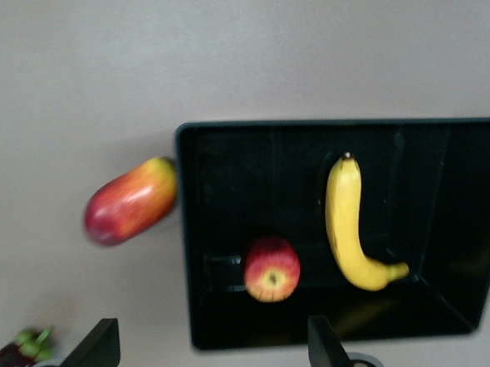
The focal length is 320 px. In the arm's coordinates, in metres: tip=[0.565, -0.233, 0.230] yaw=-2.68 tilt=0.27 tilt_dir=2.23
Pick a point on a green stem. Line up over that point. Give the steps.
Green stem: at (19, 353)
Where the gripper would land: (216, 187)
Gap right in the picture ≈ -0.254 m
Gap up in the picture ≈ -0.193 m
Picture right, in the arm's axes = (cos(yaw), sin(yaw)) = (cos(-2.68), sin(-2.68)) = (-0.895, -0.445)
Picture up, in the arm's axes = (-sin(yaw), cos(yaw)) = (0.445, -0.895)
Move = gap right * picture right + gap up * picture up = -0.254 * (-0.895, -0.445) + (-0.193) * (0.445, -0.895) = (0.141, 0.286) m
New position = tip + move = (0.565, -0.233) + (0.141, 0.286) = (0.706, 0.053) m
Length of the move = sqrt(0.141^2 + 0.286^2) = 0.319 m
Already lined up (within 0.02 m)? 0.319 >= 0.02, so no
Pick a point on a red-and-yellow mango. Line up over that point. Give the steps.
Red-and-yellow mango: at (129, 202)
Where the gripper would land: (216, 187)
Gap right in the picture ≈ -0.088 m
Gap up in the picture ≈ 0.005 m (measured in the arm's xy plane; from this camera angle, the point appears below the landing spot)
Picture right, in the arm's axes = (cos(yaw), sin(yaw)) = (cos(-2.68), sin(-2.68)) = (-0.895, -0.445)
Picture up, in the arm's axes = (-sin(yaw), cos(yaw)) = (0.445, -0.895)
Move = gap right * picture right + gap up * picture up = -0.088 * (-0.895, -0.445) + 0.005 * (0.445, -0.895) = (0.081, 0.035) m
New position = tip + move = (0.565, -0.233) + (0.081, 0.035) = (0.646, -0.198) m
Length of the move = sqrt(0.081^2 + 0.035^2) = 0.088 m
Already lined up (within 0.02 m)? 0.088 >= 0.02, so no
